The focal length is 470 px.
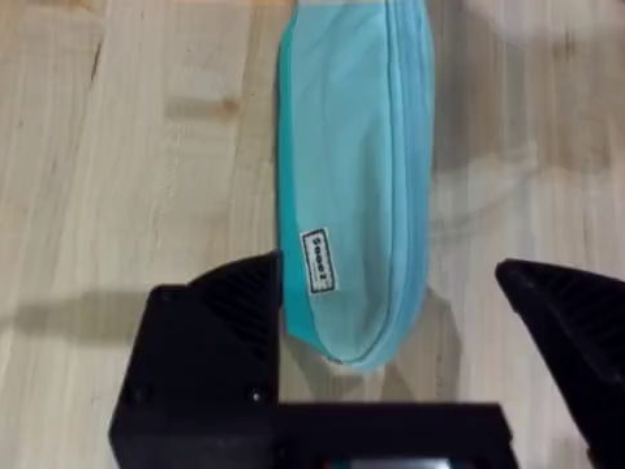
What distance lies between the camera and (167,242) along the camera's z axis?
10.91 inches

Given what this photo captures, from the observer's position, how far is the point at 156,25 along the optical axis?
31.0cm

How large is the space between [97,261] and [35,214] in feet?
0.145

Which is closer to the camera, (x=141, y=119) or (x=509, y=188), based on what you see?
(x=141, y=119)

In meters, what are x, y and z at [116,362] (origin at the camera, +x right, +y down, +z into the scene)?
(-0.108, 0.071, 0.255)

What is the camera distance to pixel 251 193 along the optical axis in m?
0.297

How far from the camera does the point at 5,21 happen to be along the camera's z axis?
287 mm

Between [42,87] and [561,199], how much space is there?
1.171 feet

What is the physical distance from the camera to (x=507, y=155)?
351 mm

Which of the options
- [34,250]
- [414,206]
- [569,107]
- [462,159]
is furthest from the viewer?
[569,107]

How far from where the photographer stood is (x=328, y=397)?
278mm

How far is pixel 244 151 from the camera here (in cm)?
30.3

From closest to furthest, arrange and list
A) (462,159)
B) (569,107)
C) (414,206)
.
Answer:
(414,206) → (462,159) → (569,107)

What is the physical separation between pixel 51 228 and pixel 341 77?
7.25 inches

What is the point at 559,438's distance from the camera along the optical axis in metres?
0.306

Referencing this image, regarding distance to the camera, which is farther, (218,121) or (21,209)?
(218,121)

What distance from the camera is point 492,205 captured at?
0.337 metres

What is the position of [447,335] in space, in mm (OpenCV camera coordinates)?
(85, 64, 305)

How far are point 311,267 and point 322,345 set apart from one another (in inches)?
1.73

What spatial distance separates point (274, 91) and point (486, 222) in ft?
0.557

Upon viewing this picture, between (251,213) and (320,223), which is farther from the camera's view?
(251,213)

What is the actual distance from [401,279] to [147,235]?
0.490 ft

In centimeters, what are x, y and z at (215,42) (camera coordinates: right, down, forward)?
(-6.5, -12.9, 31.8)
